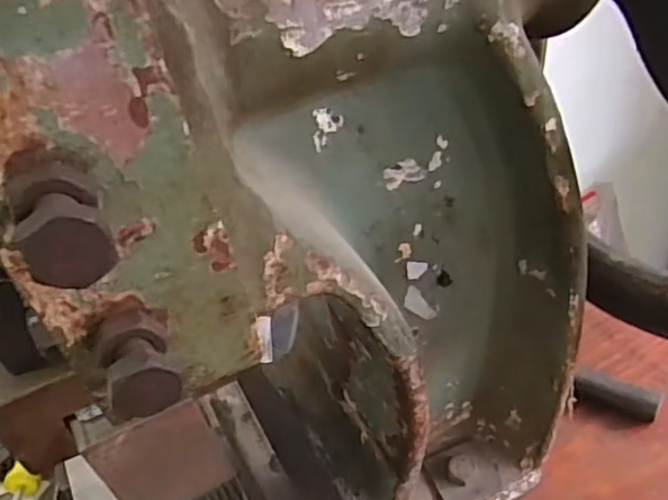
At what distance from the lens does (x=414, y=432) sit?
0.31 m

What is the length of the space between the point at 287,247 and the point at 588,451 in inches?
12.31

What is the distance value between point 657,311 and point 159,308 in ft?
0.86

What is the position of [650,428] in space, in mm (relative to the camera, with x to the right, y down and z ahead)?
(224, 126, 427)

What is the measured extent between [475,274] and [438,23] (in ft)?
0.52

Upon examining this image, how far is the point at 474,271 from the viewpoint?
35.6 cm

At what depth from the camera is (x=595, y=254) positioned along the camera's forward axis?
377mm

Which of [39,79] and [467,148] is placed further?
[467,148]

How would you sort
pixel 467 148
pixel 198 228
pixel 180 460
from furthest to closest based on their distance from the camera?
pixel 467 148, pixel 180 460, pixel 198 228

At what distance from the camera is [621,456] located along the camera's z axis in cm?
41.7

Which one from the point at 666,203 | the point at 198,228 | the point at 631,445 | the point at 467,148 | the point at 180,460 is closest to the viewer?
the point at 198,228

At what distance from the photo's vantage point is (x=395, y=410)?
0.31m

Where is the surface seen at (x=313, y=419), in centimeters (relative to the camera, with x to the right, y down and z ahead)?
(-1.2, 10.2, 38.3)

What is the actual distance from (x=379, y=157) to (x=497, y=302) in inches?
5.39

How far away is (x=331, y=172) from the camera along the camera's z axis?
0.924ft

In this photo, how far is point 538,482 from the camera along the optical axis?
398 millimetres

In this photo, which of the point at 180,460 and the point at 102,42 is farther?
the point at 180,460

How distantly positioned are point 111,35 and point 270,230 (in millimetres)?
80

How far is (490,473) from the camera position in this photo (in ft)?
1.28

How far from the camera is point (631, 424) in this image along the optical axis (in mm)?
429

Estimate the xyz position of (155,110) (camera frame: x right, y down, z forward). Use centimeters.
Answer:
(-3.8, -2.9, 15.6)

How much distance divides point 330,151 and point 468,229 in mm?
94
